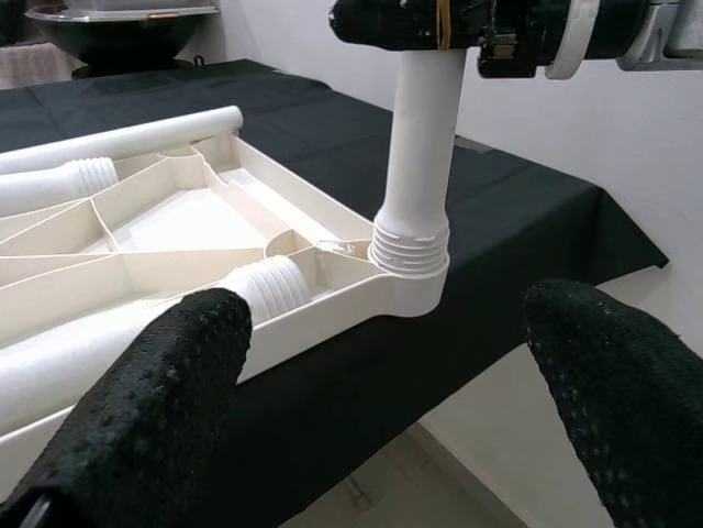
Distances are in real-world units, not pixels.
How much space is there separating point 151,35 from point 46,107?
0.338 meters

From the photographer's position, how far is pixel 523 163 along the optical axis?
0.534 metres

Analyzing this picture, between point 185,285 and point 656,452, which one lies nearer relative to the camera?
point 656,452

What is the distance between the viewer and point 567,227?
43.1 centimetres

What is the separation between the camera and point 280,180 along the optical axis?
0.419 metres

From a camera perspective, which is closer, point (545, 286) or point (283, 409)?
point (545, 286)

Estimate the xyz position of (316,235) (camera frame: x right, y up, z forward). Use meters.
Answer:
(-0.033, 0.024, 0.369)

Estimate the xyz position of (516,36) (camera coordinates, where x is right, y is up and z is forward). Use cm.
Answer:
(7.0, 10.0, 19.7)

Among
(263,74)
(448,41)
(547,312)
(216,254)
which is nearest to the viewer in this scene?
(547,312)

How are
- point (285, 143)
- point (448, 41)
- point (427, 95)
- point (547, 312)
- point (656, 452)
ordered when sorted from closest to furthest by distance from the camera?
point (656, 452)
point (547, 312)
point (448, 41)
point (427, 95)
point (285, 143)

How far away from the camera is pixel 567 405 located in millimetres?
83

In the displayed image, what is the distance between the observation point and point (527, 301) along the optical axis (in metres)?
0.099

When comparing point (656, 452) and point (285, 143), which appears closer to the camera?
point (656, 452)

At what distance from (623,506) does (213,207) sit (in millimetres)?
388

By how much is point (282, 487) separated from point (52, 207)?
278 mm

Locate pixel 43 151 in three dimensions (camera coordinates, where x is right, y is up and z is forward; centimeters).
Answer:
(-27.7, 10.1, 39.7)

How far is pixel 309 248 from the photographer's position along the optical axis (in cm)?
29.8

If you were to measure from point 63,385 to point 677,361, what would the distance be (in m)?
0.226

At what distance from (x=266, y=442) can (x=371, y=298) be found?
0.336 ft

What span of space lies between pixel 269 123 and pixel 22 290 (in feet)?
1.380

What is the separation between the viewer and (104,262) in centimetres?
29.7

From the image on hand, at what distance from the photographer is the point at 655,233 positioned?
0.463m

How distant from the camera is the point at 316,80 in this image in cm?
81.8
